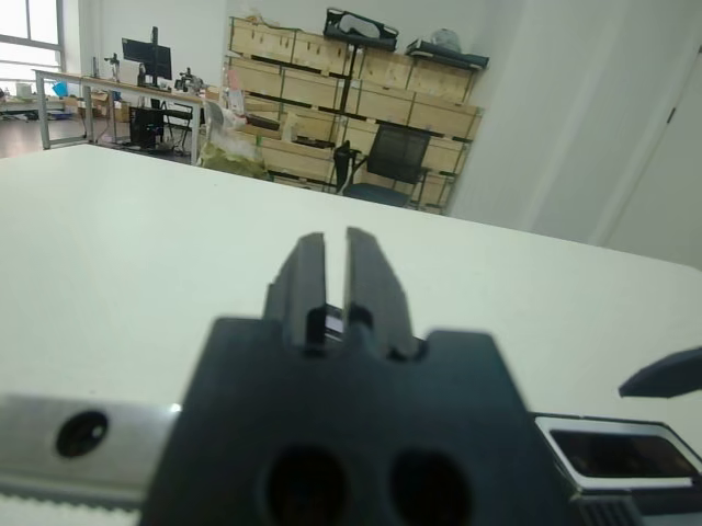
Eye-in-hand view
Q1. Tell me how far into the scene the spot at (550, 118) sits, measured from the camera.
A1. It's about 7.4 ft away.

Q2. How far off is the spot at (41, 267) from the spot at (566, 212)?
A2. I'd say 9.7 ft.

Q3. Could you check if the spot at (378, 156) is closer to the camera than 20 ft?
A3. yes

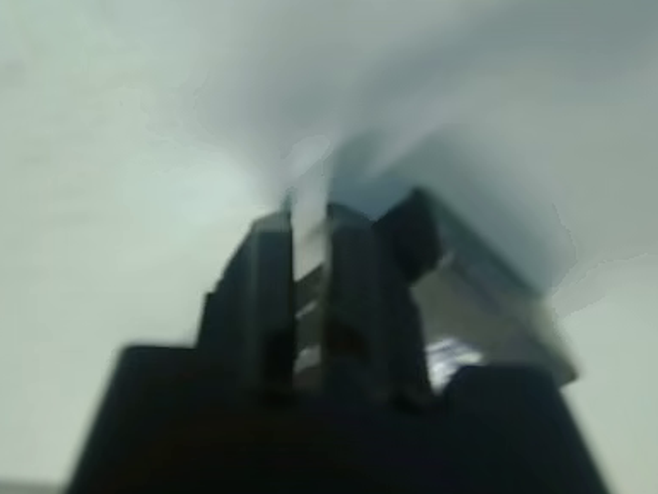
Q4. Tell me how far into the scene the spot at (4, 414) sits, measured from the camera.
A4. It's about 0.6 ft away.

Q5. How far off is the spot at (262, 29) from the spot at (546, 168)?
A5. I'd say 0.2 ft.

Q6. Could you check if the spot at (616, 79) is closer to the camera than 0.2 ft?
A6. no

